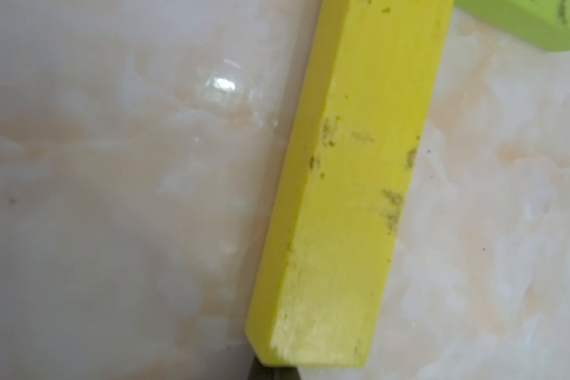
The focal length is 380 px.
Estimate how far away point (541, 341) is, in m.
0.148
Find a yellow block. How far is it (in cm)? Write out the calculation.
Position in the image: (386, 8)
Edges: (289, 146), (410, 175)
Size in the image = √((410 - 289)² + (175 - 146)²) = 124 px
Physical size ≈ 2.9 cm
Distance from the camera = focal length · physical size / size in the image = 380 · 2.9 / 124 = 8.9 cm
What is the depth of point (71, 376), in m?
0.081
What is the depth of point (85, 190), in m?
0.077
